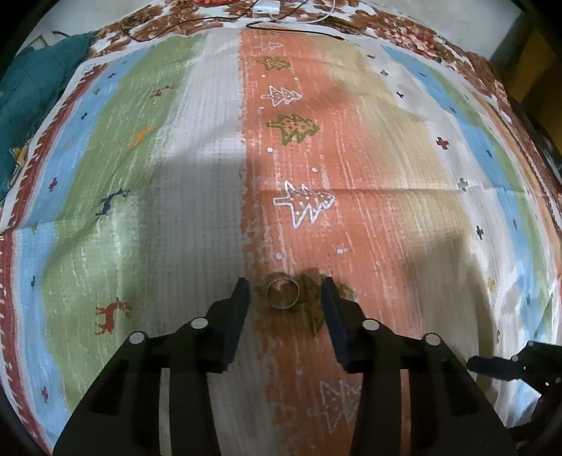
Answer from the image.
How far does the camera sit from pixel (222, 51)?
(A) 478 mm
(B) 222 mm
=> (B) 222 mm
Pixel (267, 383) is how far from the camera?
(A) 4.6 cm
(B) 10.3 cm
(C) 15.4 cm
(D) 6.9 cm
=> (B) 10.3 cm
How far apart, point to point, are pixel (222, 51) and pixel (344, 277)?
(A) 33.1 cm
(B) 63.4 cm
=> (A) 33.1 cm
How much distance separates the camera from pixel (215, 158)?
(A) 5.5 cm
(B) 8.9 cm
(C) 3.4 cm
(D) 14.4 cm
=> (D) 14.4 cm
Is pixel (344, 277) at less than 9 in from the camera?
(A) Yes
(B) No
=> (A) Yes
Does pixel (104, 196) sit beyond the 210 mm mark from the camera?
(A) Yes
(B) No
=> (B) No
